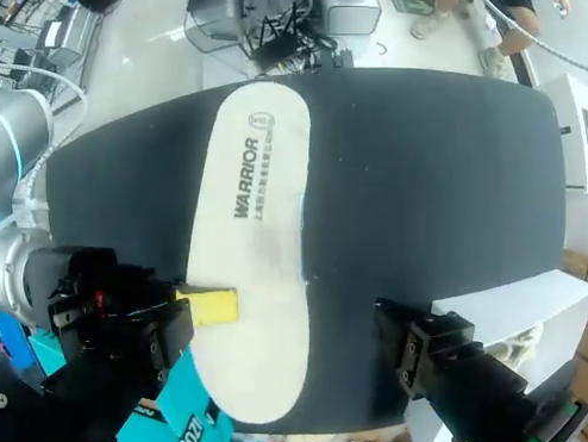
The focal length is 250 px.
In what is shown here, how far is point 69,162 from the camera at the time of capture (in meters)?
0.36

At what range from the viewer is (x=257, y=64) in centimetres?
91.6

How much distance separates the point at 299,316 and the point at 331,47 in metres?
1.09

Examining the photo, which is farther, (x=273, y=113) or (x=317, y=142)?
(x=317, y=142)

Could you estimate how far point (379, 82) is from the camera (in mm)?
313

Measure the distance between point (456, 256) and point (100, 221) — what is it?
0.62 meters

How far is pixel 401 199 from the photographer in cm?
33.2

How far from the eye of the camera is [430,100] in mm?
310

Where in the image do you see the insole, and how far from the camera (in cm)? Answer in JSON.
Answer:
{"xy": [256, 222], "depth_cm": 15.3}

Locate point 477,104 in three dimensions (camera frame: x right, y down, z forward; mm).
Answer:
(310, -191, 302)

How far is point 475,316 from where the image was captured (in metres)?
0.27

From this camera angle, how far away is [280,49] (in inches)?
34.75

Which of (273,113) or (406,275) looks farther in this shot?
(406,275)

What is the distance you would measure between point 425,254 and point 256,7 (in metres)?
1.00

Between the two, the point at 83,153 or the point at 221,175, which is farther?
the point at 83,153

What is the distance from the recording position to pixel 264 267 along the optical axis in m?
0.15

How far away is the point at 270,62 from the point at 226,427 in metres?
1.22

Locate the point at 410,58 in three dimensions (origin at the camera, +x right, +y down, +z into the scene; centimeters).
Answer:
(57.9, -78.3, 94.7)
